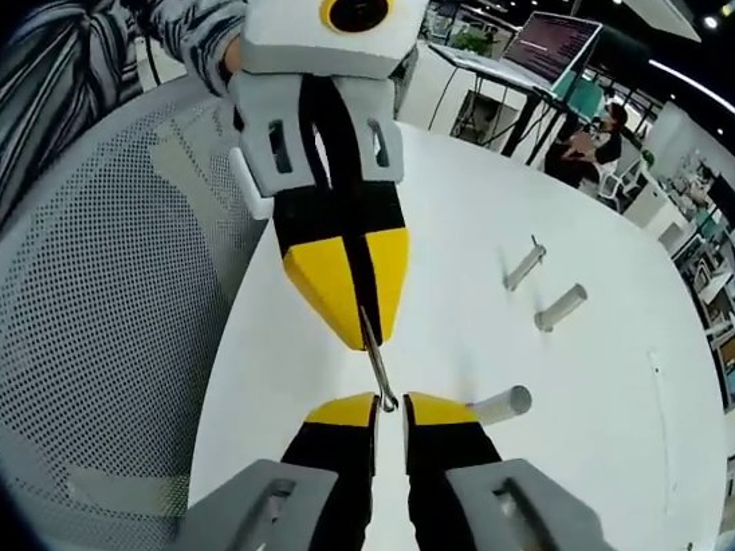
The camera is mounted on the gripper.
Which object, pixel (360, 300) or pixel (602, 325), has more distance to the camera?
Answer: Pixel (602, 325) sits farther back.
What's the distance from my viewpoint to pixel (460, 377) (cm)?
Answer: Its depth is about 21.4 cm.
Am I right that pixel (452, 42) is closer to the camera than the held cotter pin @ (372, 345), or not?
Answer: Nope
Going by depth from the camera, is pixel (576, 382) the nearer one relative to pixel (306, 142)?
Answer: Nope
